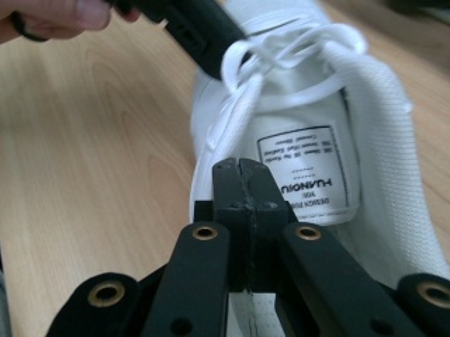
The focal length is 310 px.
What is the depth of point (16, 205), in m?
0.238
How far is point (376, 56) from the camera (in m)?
0.232
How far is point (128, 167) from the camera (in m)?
0.231
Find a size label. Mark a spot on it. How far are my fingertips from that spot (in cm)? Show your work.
Where the fingertips would meet: at (237, 186), depth ≈ 11.2 cm
Size label: at (300, 152), depth ≈ 12.5 cm
Ahead = object depth - fingertip depth = 12.5 - 11.2 = 1.3 cm
Right of the fingertips ≈ 2.7 cm
Down from the fingertips ≈ -1.3 cm
Straight-line distance = √(ahead² + right² + down²) = √(1.3² + 2.7² + (-1.3)²) = 3.3 cm
